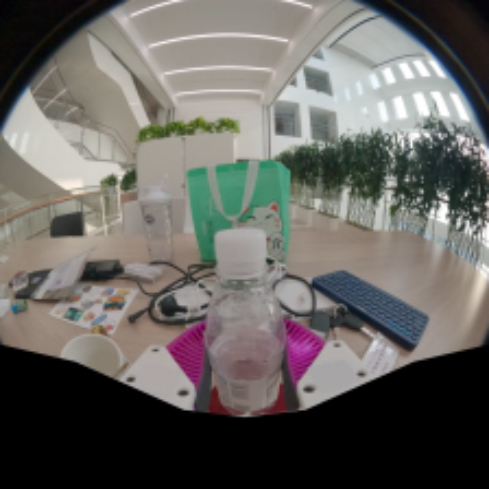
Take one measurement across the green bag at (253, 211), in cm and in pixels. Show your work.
Actual size ≈ 23.5 cm
Endpoints: (193, 211), (287, 211)
Size in pixels = 287 - 193 = 94 px
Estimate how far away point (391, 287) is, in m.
0.346
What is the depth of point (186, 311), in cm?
28.5
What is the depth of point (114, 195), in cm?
265.2
